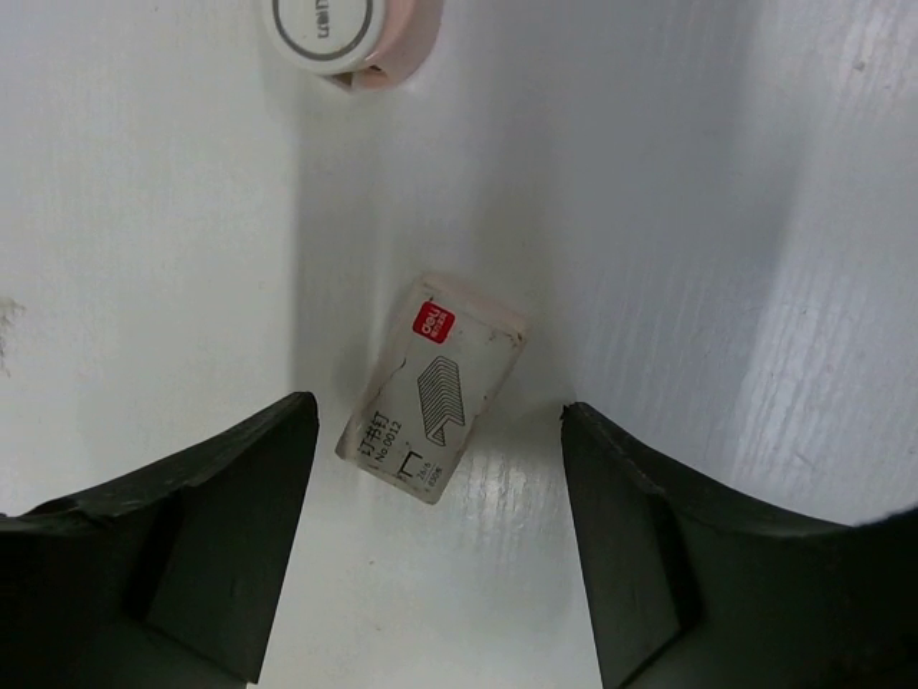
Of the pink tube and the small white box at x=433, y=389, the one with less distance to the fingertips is the small white box.
